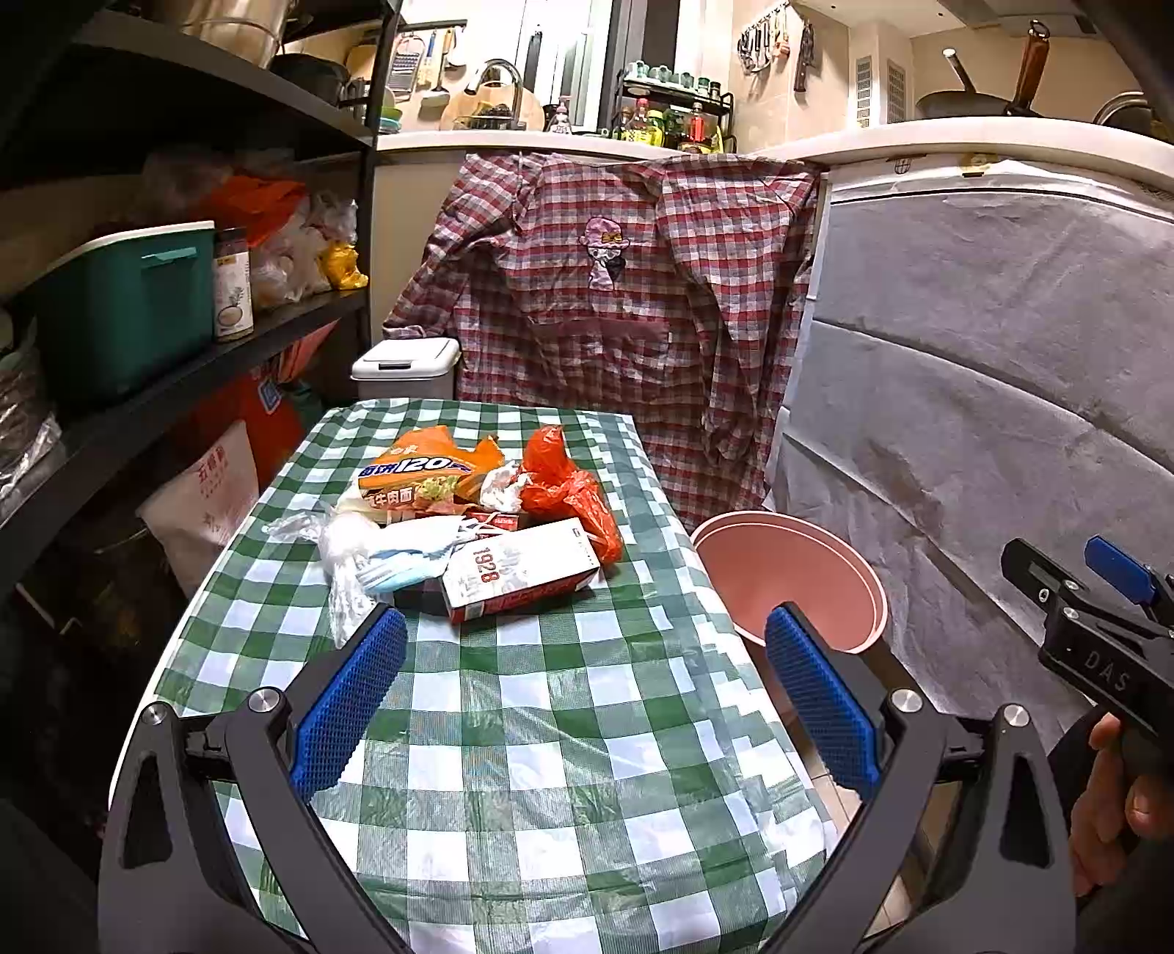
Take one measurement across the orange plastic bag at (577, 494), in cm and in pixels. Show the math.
Real size ≈ 5.9 cm
Edges: (543, 517), (596, 482)
Size in the image = √((596 − 543)² + (517 − 482)²) = 64 px
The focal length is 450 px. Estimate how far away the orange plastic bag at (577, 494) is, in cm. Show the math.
Depth = focal length × real size ÷ size in the image = 450 × 5.9 ÷ 64 = 41.5 cm
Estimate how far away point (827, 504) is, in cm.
58.0
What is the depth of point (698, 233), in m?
0.689
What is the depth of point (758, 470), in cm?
77.9
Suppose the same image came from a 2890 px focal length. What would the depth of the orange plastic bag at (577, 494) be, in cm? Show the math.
Depth = focal length × real size ÷ size in the image = 2890 × 5.9 ÷ 64 = 266.4 cm
